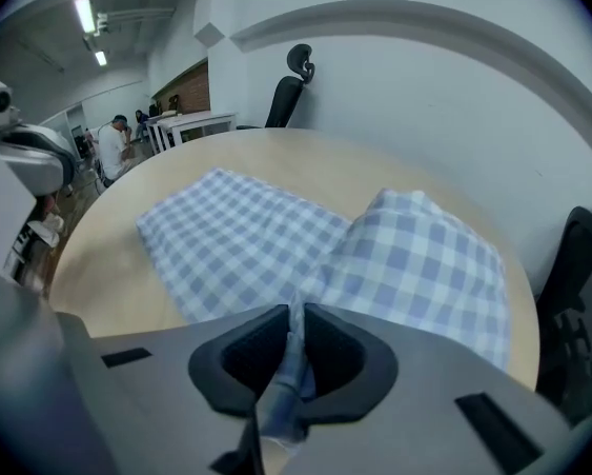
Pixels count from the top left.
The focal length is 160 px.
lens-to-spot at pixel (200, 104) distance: 1737 mm
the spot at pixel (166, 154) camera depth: 362 mm
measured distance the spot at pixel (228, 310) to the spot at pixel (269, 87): 1548 mm
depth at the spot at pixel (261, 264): 143 mm
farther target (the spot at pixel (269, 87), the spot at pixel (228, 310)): the spot at pixel (269, 87)
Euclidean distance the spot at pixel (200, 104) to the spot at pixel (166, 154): 2466 mm
